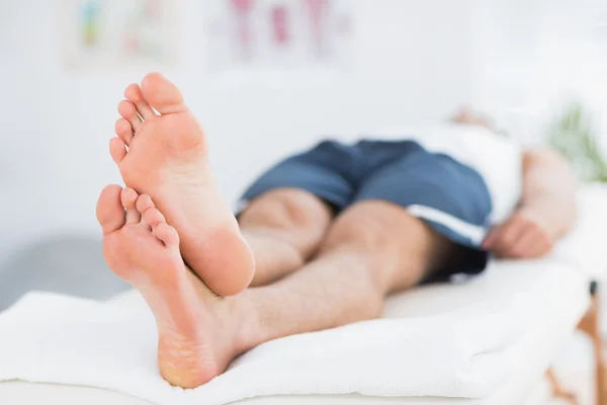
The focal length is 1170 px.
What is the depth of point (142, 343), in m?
1.724
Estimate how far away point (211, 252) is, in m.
1.601
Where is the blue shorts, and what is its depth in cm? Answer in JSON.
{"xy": [395, 185], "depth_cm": 215.9}
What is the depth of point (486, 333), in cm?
168.2
